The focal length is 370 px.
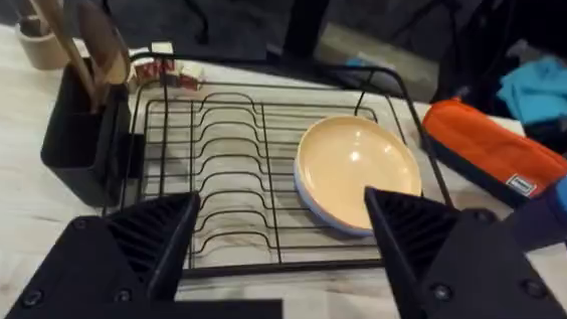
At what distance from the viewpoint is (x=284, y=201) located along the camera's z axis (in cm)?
51.5

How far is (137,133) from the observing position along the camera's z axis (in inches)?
20.85

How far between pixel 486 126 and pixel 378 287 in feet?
0.94

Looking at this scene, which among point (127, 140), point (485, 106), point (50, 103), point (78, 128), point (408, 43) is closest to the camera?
point (78, 128)

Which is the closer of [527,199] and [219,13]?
[527,199]

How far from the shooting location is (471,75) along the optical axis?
218.7cm

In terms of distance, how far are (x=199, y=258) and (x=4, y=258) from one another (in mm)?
219

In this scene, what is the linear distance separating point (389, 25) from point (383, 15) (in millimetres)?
101

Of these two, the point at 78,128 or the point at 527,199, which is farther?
the point at 527,199

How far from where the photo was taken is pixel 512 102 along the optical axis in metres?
1.75

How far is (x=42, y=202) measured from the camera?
1.489 ft

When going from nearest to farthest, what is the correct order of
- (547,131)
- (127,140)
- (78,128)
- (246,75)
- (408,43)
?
1. (78,128)
2. (127,140)
3. (246,75)
4. (547,131)
5. (408,43)

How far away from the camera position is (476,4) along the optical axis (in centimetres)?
258.7

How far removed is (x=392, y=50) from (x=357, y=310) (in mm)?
1801

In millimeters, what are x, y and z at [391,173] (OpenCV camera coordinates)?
(153, 20, 524)

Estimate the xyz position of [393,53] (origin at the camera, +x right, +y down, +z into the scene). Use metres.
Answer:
(0.590, -0.568, 1.991)

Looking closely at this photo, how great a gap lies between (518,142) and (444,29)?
2.17m

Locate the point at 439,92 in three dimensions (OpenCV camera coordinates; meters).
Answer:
(0.861, -0.372, 2.048)

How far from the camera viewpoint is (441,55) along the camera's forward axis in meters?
2.25

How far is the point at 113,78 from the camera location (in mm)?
330

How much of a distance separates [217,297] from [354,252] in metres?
0.19

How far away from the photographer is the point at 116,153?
41.8 centimetres

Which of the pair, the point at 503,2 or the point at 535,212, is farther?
the point at 503,2
